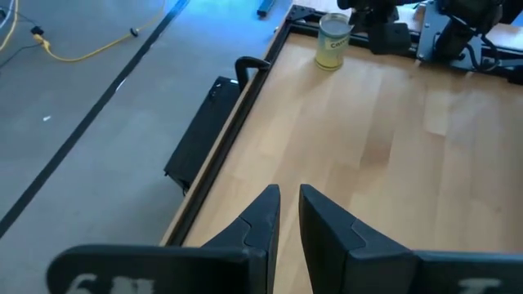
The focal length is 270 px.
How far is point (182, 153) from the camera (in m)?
0.90
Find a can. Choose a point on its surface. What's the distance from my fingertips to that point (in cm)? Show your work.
Where the fingertips would meet: at (288, 196), depth ≈ 11.0 cm
Can: at (335, 27), depth ≈ 53.0 cm
Ahead = object depth - fingertip depth = 53.0 - 11.0 = 42.0 cm
Right of the fingertips ≈ 13.4 cm
Down from the fingertips ≈ -26.6 cm
Total distance = √(ahead² + right² + down²) = √(42.0² + 13.4² + (-26.6)²) = 51.5 cm
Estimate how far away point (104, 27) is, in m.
2.04
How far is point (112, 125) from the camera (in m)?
1.58
